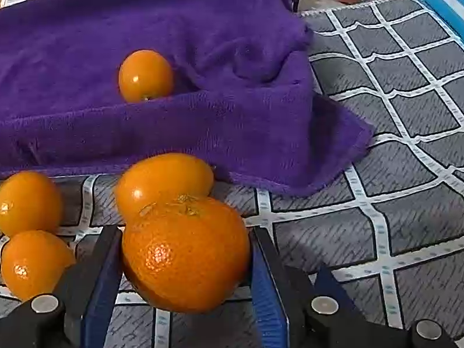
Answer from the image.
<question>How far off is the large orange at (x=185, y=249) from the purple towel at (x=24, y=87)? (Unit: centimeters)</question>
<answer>21.5</answer>
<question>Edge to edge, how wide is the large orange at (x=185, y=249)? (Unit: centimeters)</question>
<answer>3.8</answer>
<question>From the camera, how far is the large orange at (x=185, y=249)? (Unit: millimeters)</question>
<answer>98</answer>
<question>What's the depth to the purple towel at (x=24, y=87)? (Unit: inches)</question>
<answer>10.1</answer>
